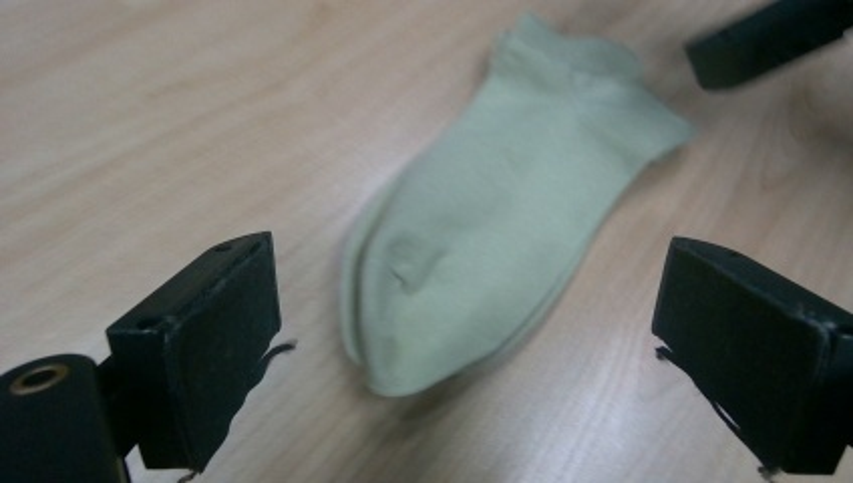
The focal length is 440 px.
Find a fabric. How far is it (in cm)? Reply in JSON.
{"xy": [471, 234], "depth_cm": 17.3}
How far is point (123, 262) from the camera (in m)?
0.15
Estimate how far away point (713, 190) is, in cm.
20.1
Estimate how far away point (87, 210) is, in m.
0.16
